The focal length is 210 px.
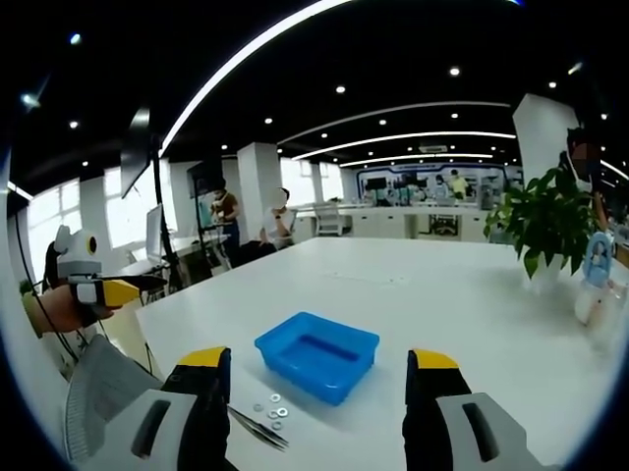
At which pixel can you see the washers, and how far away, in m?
(271, 413), 0.213 m

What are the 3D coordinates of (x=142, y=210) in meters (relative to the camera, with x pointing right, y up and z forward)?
(-3.440, 0.800, 2.955)

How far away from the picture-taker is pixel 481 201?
2.211m

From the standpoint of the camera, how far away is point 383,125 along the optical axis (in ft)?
12.312

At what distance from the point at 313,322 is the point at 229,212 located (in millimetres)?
2354

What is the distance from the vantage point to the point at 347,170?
5.628 m

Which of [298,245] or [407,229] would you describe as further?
[407,229]

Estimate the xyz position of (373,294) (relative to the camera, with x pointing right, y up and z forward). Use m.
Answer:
(0.151, -0.116, 0.527)

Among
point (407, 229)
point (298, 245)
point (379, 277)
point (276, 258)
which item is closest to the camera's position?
point (379, 277)

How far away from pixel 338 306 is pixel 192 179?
2019mm

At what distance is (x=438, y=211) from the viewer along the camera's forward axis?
2.341m

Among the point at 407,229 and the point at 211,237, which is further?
the point at 407,229

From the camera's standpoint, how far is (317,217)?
317.1 centimetres

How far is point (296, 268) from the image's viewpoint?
819 millimetres

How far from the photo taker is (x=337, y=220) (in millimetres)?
2993

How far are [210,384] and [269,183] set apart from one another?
4129 millimetres

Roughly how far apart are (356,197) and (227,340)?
5867 mm

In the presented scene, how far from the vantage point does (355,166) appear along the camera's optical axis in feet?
18.578
